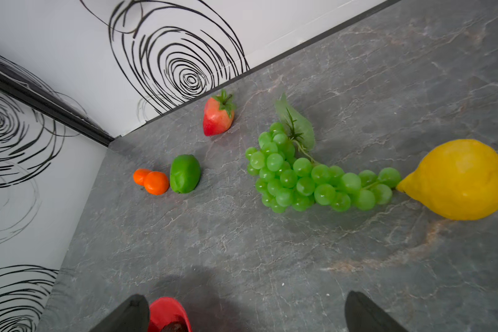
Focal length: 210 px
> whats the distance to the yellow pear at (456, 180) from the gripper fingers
approx. 165 millimetres
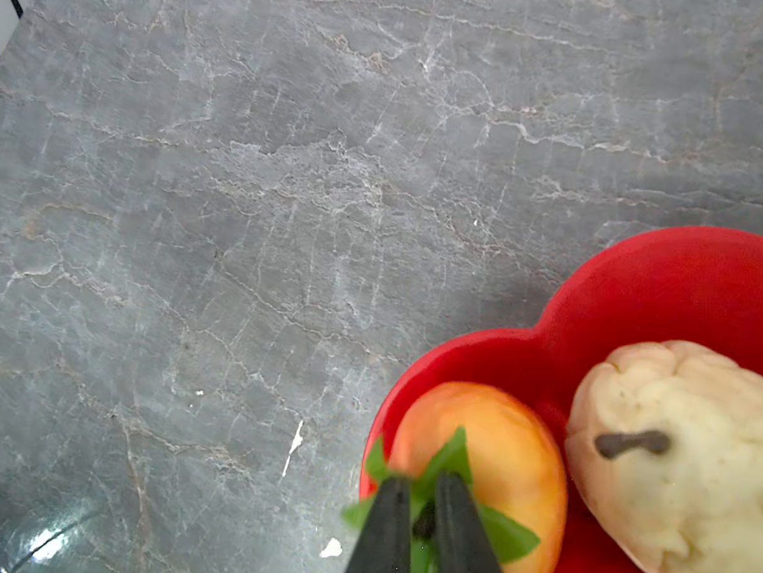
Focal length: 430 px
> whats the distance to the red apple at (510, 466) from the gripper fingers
approx. 26 millimetres
